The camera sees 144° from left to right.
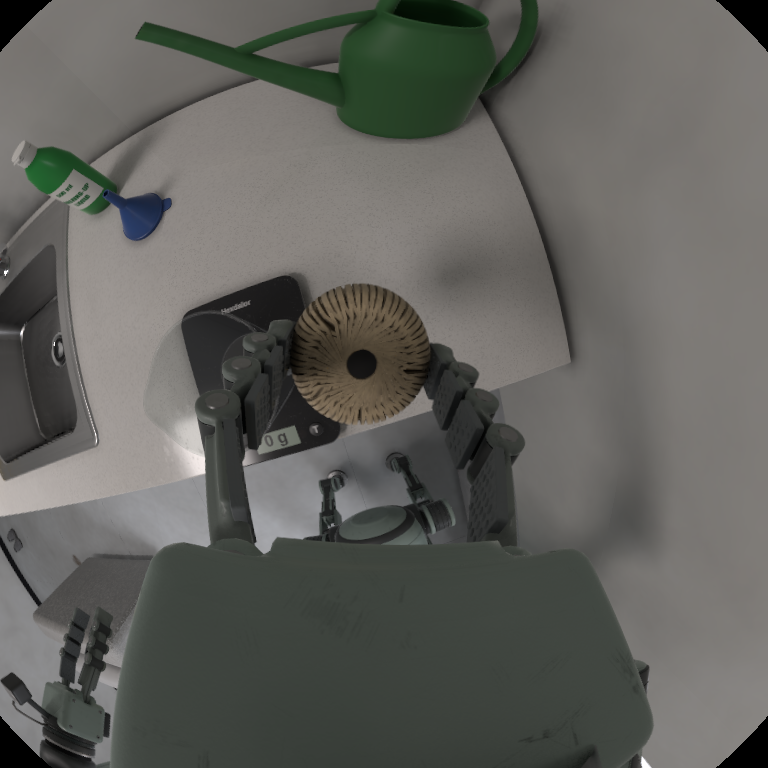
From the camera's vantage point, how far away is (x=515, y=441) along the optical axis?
0.099m

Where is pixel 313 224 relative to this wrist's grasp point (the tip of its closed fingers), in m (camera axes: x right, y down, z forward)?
(-0.082, -0.200, 0.210)

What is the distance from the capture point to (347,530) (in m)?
0.742

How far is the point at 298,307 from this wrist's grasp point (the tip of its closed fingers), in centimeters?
23.9

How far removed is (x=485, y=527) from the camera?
74 mm

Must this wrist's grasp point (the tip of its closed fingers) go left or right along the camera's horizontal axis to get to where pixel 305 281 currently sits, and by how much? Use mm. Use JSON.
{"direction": "left", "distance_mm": 89}

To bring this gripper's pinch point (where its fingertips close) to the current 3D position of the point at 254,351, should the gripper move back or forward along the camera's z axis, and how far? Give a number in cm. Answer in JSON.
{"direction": "back", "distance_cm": 3.0}

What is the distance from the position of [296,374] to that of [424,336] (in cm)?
6.5

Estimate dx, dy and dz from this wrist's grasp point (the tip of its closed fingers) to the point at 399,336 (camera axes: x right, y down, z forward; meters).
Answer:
(0.018, -0.012, -0.009)

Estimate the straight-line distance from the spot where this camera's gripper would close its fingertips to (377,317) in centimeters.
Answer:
2.5

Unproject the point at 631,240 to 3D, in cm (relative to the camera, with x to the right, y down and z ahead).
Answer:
(29.0, -16.8, 24.7)

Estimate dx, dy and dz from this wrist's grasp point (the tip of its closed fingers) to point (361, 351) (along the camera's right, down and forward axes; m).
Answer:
(0.001, -0.005, -0.008)

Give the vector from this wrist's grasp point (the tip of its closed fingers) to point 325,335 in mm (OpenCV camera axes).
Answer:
(-15, -12, -13)

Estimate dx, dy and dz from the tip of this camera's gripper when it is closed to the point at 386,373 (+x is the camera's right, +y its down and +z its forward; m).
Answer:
(0.012, 0.005, -0.004)

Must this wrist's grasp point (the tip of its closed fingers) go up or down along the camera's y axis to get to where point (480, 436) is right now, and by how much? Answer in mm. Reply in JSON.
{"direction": "down", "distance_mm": 29}

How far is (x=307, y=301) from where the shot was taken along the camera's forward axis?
37.1 centimetres

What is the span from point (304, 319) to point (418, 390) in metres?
0.067

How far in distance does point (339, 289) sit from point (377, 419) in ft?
0.220

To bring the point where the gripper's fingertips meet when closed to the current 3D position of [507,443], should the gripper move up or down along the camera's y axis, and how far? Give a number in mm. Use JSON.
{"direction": "down", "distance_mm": 30}

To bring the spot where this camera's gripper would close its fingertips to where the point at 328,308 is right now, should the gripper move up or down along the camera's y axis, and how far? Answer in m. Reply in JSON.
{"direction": "up", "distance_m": 0.025}
